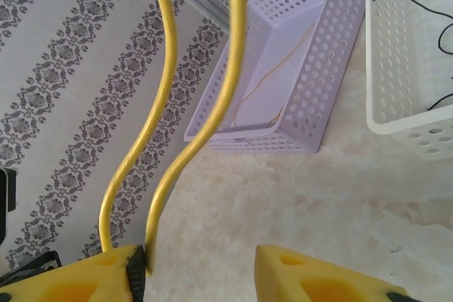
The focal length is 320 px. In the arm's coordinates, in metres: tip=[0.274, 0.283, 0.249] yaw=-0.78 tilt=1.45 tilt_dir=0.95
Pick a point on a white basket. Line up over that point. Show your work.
White basket: pixel (409, 73)
Going straight down, the gripper lands: below the image
Error right in the image ~ 0.092 m
Error up in the image ~ 0.248 m
Image right, in the arm's axes = (cos(yaw), sin(yaw)) = (cos(-0.78), sin(-0.78)) = (0.711, -0.703)
Image up, in the arm's axes = (-sin(yaw), cos(yaw)) = (0.703, 0.711)
Move = error right * image right + error up * image up = 0.092 * (0.711, -0.703) + 0.248 * (0.703, 0.711) = (0.240, 0.112) m
New position = tip + move = (0.274, 0.283) + (0.240, 0.112) = (0.514, 0.395) m
Distance to move = sqrt(0.240**2 + 0.112**2) = 0.265 m
Already lined up (within 0.02 m)? 0.265 >= 0.02, so no
